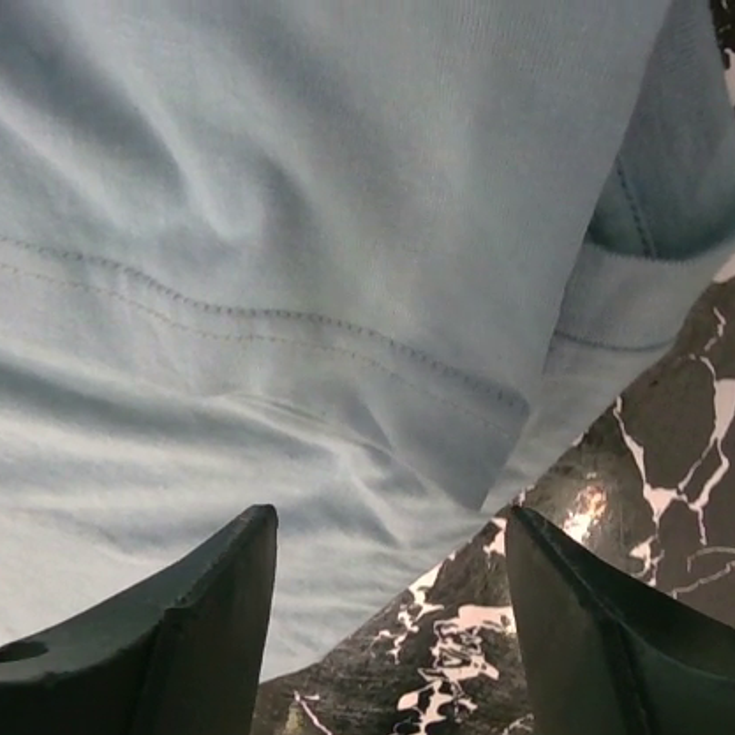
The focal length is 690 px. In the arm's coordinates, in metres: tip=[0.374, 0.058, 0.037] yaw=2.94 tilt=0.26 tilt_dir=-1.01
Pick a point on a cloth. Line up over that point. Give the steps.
Cloth: pixel (180, 263)
Spot straight below the gripper: (401, 470)
Gap right in the picture ≈ -0.048 m
Gap up in the picture ≈ 0.045 m
Picture right, in the arm's axes = (cos(yaw), sin(yaw)) = (cos(2.94), sin(2.94)) = (-0.980, 0.200)
Picture up, in the arm's axes = (-sin(yaw), cos(yaw)) = (-0.200, -0.980)
Move = gap right × picture right + gap up × picture up = -0.048 × (-0.980, 0.200) + 0.045 × (-0.200, -0.980) = (0.038, -0.054) m
New position = tip + move = (0.374, 0.058) + (0.038, -0.054) = (0.412, 0.004) m
Distance to move = √(0.038² + (-0.054)²) = 0.066 m
Lined up already (within 0.02 m)? 0.066 ≥ 0.02, so no
